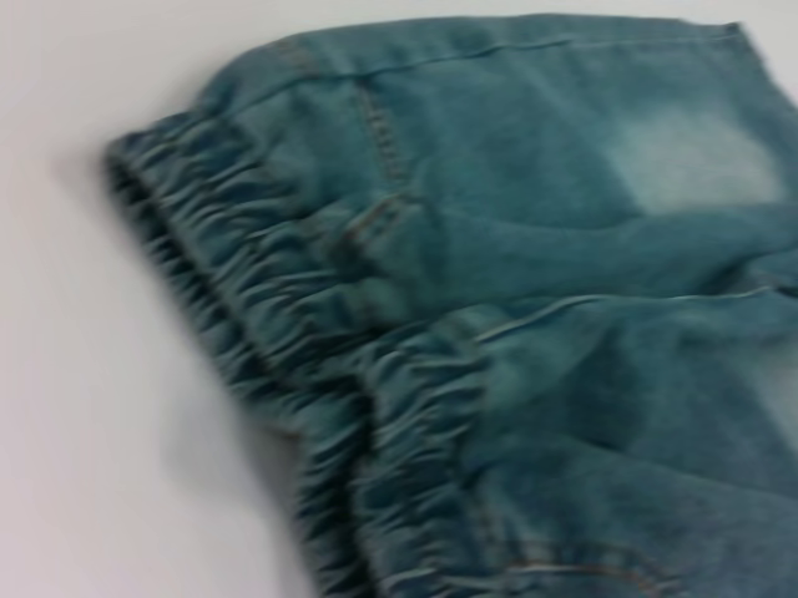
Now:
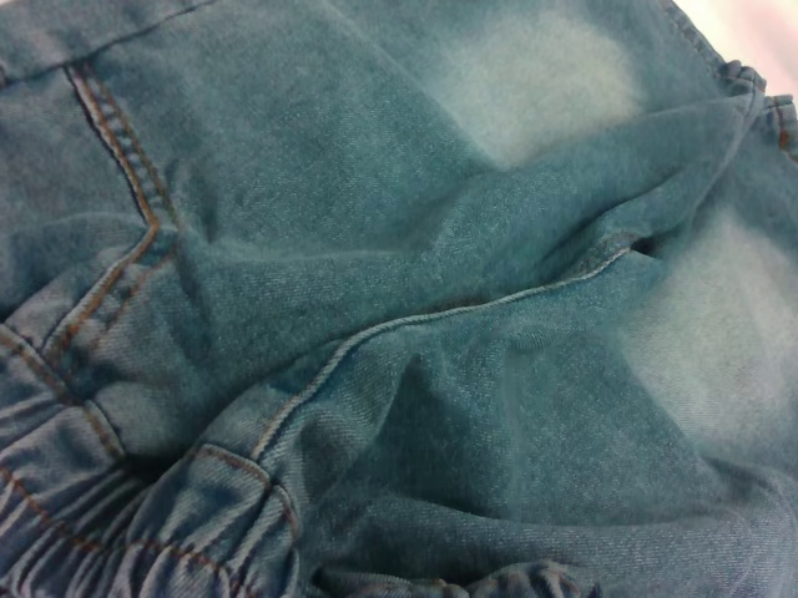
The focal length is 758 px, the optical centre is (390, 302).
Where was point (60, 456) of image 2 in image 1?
[333, 314]
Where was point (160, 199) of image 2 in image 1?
[403, 182]
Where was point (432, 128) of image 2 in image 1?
[606, 177]
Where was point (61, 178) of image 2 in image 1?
[344, 150]
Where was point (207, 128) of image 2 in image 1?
[442, 140]
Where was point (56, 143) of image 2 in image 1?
[341, 127]
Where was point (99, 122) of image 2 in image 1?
[371, 121]
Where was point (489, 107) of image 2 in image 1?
[653, 176]
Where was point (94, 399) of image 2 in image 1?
[359, 282]
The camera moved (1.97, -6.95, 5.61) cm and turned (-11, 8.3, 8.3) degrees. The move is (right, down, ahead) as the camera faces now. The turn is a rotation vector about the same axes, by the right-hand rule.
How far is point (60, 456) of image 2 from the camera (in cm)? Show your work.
Same point in image 1: (333, 314)
Lens distortion: small
With the camera's turn undone = (333, 314) rotated by (11, -8.3, -8.3) degrees = (211, 183)
Parallax in y = 183 − 456 = -273 px
Pixels from centre = 183 − 302 = -119 px
Depth = (focal length × move down − pixels from centre × move ahead) / parallax = (758 × (-6.95) − (-119) × 5.61) / (-273) = (-5268.1 − (-667.59)) / (-273) = -4600.51 / (-273) = 16.9 cm
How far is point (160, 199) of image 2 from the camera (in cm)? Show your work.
Same point in image 1: (403, 182)
Lens distortion: small
With the camera's turn undone = (403, 182) rotated by (11, -8.3, -8.3) degrees = (261, 32)
Parallax in y = 32 − 199 = -167 px
Pixels from centre = 32 − 302 = -270 px
Depth = (focal length × move down − pixels from centre × move ahead) / parallax = (758 × (-6.95) − (-270) × 5.61) / (-167) = (-5268.1 − (-1514.7)) / (-167) = -3753.4 / (-167) = 22.5 cm
